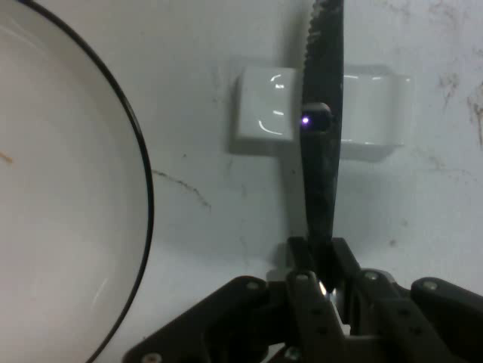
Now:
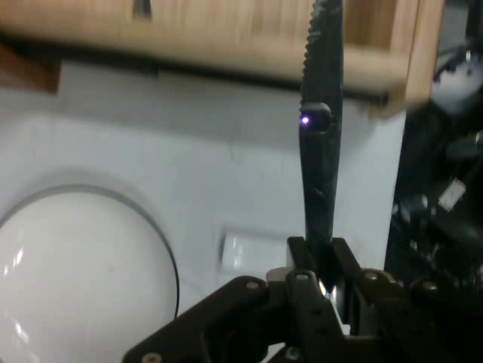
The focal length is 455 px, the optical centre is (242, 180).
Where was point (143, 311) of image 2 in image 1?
[82, 244]
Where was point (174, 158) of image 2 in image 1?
out of view
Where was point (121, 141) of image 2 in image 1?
out of view
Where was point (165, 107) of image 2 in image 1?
out of view
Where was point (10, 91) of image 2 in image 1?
out of view
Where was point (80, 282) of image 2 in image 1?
out of view
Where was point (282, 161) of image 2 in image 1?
out of view
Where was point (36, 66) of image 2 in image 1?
out of view
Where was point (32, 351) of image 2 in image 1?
out of view
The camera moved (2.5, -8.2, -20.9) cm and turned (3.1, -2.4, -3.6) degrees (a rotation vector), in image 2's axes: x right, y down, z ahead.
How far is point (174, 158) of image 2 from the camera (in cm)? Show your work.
Same point in image 1: out of view, so can't triangulate
Estimated depth ≈ 41.8 cm
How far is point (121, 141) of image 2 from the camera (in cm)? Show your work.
Same point in image 1: out of view, so can't triangulate
Estimated depth ≈ 42.0 cm
